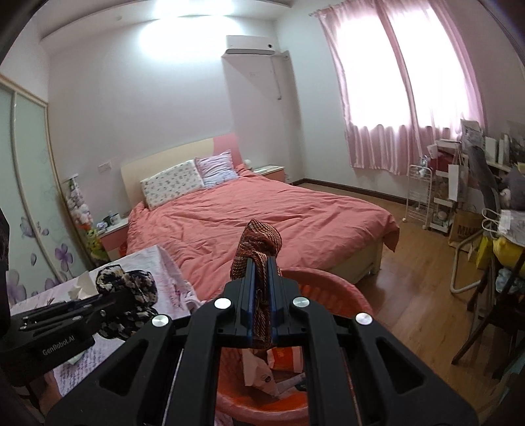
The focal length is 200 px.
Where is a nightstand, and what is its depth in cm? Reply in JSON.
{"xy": [272, 172], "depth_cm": 249.6}
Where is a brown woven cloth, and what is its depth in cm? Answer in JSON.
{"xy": [261, 242], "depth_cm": 13.7}
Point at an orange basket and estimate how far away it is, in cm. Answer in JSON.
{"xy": [321, 283], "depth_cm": 32.3}
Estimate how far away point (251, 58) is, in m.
2.299
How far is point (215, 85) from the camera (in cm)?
218.9
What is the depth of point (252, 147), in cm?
267.8
